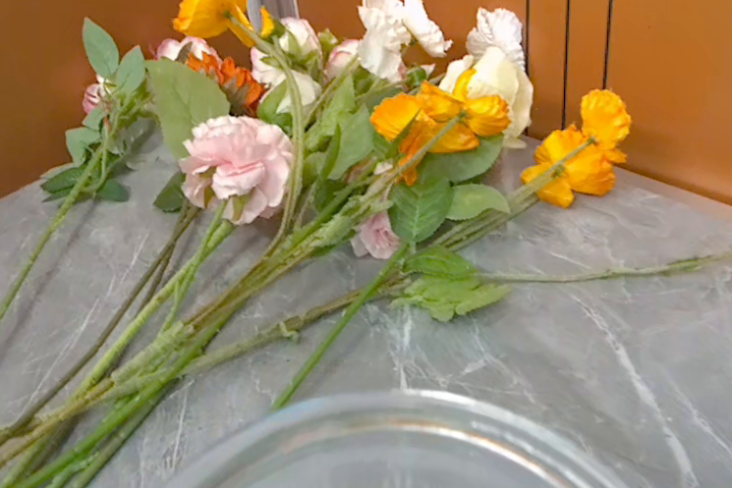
Tell me the width of the pink bloom at column 238, row 165 in the real world. Answer in inches. Tell me briefly. -> 2.6 in or so.
For this image, determine the depth of the pink bloom at column 238, row 165. Answer in inches. Tell me briefly. -> Close to 17.1 in.
How far back from the lens is the green leaf at column 100, row 50? Answer in inches. Answer in a sentence. -> The depth is 24.6 in.
